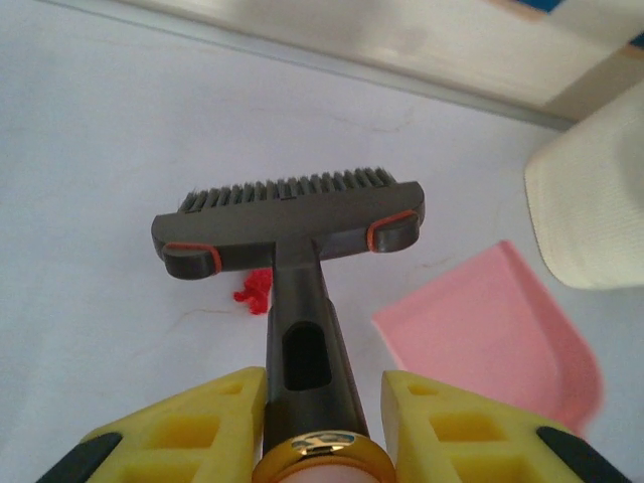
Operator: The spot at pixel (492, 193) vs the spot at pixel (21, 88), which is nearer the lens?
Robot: spot at pixel (21, 88)
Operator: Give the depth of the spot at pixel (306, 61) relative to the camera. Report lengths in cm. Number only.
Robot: 47.2
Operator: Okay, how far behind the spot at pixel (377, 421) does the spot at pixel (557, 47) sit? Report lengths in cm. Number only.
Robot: 10.7
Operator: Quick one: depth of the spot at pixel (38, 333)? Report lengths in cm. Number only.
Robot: 30.9
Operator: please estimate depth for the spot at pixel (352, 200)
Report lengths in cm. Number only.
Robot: 19.5
